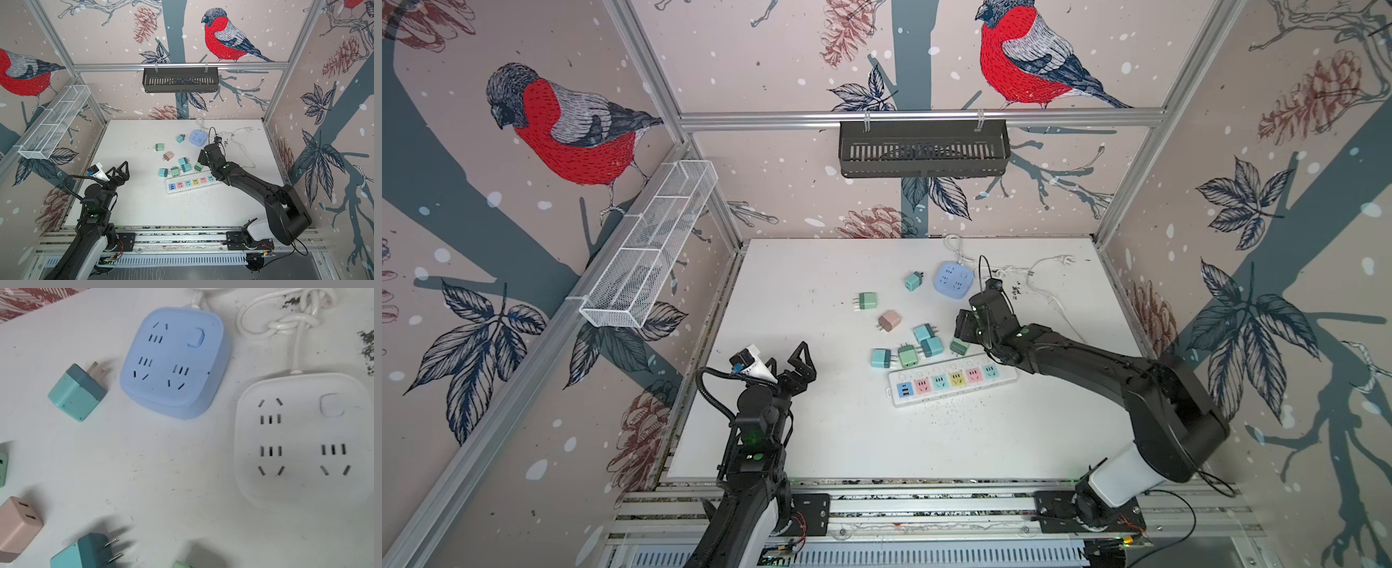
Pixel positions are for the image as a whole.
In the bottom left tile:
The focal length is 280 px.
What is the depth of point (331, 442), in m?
0.197
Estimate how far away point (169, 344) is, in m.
0.273
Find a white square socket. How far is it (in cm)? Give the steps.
Location: (306, 437)
Edge pixels: (307, 373), (307, 509)
Apparent size = 509 - 373 = 136 px
Real size ~ 10.0 cm
Distance from the camera = focal length * real size / apparent size = 280 * 10.0 / 136 = 20.6 cm
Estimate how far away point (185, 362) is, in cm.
26.1
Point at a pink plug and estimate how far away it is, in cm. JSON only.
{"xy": [10, 529], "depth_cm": 26.4}
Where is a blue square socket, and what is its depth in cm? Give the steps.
Location: (174, 363)
Edge pixels: (158, 412), (196, 309)
Apparent size = sqrt((196 - 158)**2 + (412 - 309)**2) = 110 px
Real size ~ 10.1 cm
Distance from the camera = focal length * real size / apparent size = 280 * 10.1 / 110 = 25.7 cm
